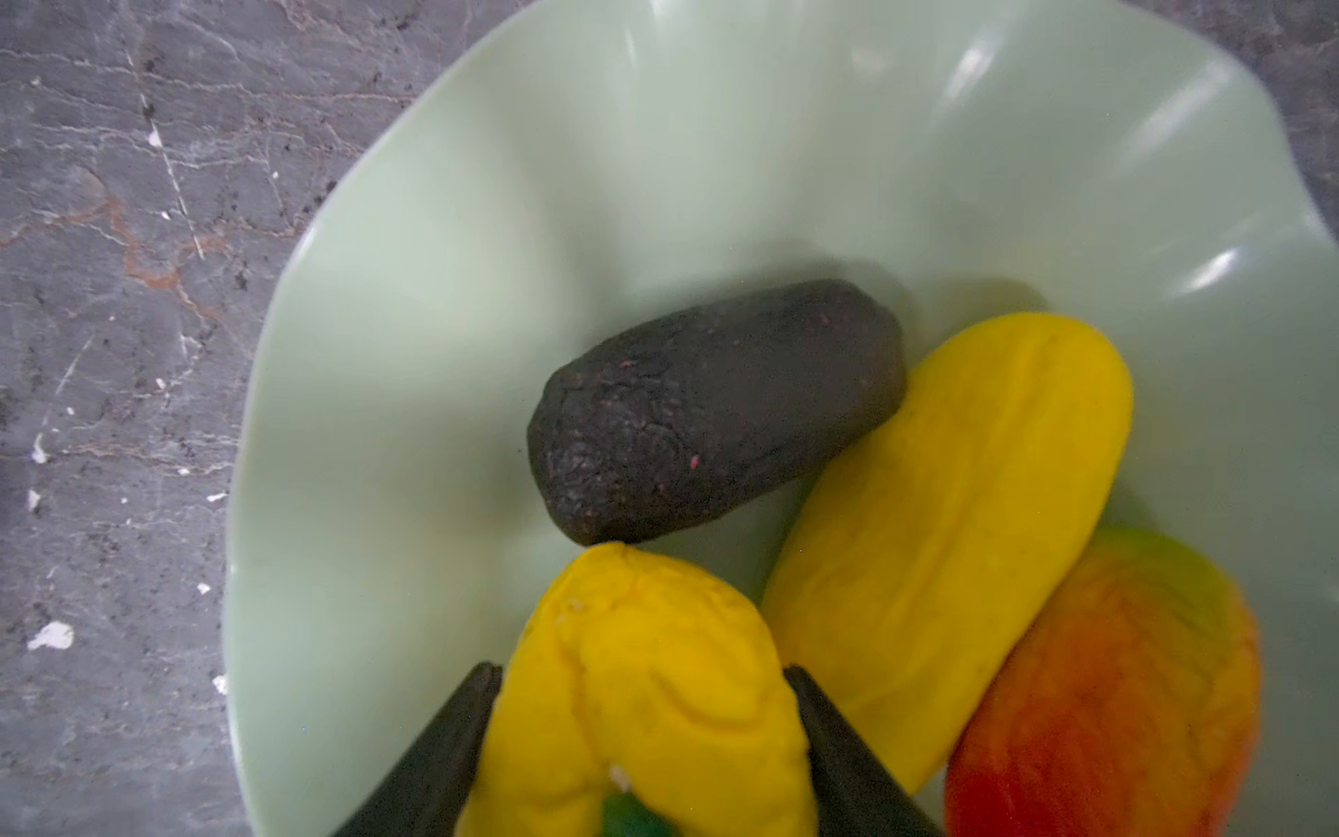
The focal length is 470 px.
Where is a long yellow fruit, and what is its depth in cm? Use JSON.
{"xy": [946, 521], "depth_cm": 9.7}
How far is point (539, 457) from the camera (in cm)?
9.8
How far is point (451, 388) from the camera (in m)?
0.104
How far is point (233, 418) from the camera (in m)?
0.142
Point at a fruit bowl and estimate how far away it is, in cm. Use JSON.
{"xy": [987, 158], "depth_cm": 10.0}
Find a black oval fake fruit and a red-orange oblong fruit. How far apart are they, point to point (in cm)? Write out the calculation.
Black oval fake fruit: pixel (708, 405), depth: about 9.6 cm
Red-orange oblong fruit: pixel (1109, 739), depth: about 8.7 cm
Difference across the image: about 9.3 cm
Depth difference = 9.6 - 8.7 = 0.9 cm
Straight-line distance = sqrt(difference across the image^2 + depth difference^2) = sqrt(9.3^2 + 0.9^2) = 9.3 cm
